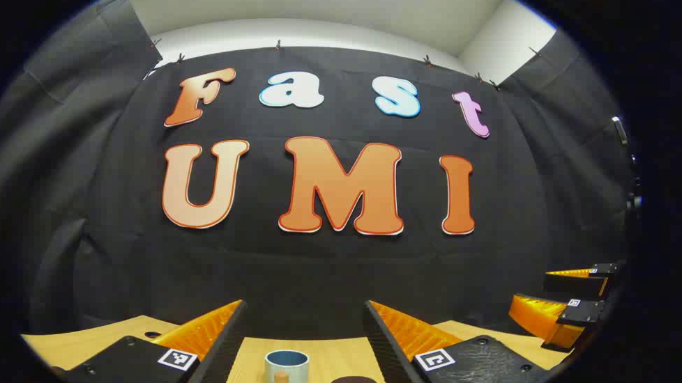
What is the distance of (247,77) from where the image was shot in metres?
0.895

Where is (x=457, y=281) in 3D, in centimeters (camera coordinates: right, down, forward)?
(47.5, 38.1, 72.7)

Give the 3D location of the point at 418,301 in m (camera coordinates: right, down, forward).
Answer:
(0.299, 0.436, 0.679)

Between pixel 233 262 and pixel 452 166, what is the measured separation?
3.133ft

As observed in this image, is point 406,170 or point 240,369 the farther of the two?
point 406,170

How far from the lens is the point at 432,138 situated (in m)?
0.909

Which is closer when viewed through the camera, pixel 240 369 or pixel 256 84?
pixel 240 369

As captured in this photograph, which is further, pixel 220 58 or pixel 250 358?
pixel 220 58

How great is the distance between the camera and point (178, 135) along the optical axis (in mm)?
725

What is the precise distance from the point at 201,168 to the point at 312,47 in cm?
98.7

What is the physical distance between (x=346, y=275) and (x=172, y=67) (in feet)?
5.201

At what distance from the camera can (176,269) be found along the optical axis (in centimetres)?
57.8

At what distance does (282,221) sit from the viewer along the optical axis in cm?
69.5

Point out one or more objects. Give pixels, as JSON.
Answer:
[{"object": "cup", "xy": [289, 367]}]

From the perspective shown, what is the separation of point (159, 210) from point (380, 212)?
2.653 feet

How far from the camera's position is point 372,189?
78.2cm

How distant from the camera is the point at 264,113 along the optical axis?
32.26 inches

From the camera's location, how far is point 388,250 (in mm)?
739
